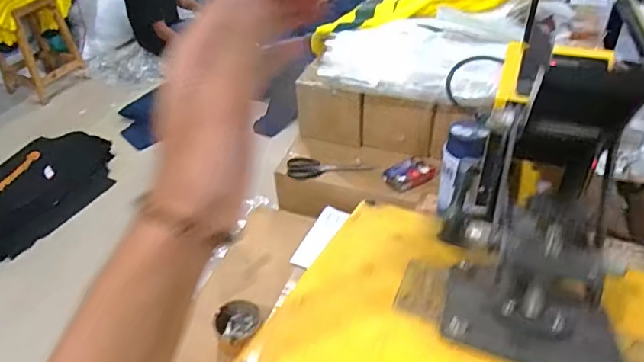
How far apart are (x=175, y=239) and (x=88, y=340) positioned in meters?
0.071

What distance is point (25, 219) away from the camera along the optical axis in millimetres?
1799

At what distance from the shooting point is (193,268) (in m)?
0.258

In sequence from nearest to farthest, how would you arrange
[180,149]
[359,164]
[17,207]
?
1. [180,149]
2. [359,164]
3. [17,207]

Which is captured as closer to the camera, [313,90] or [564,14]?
[313,90]

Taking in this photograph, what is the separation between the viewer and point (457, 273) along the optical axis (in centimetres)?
49.3

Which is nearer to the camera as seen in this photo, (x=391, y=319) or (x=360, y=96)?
(x=391, y=319)

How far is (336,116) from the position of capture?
3.428 feet

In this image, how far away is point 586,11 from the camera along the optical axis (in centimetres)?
122.7

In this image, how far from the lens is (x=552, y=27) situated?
1185mm

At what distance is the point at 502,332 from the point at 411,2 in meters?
0.937

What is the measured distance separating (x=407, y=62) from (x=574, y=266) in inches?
26.57

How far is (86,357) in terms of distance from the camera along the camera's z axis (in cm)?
25.2

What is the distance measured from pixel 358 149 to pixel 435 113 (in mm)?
197

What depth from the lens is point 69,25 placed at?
2.252 meters

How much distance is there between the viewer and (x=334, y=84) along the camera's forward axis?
991mm

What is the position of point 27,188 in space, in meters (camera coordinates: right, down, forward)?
(-1.125, 0.030, 1.835)

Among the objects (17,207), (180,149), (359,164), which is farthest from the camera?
(17,207)

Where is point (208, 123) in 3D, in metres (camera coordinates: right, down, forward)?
(-0.053, -0.027, 0.227)

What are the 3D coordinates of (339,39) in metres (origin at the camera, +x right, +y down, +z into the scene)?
(0.037, -0.311, 1.084)

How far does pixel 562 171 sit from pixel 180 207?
556 mm

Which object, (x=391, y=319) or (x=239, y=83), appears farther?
(x=391, y=319)

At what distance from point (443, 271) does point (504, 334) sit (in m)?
0.099
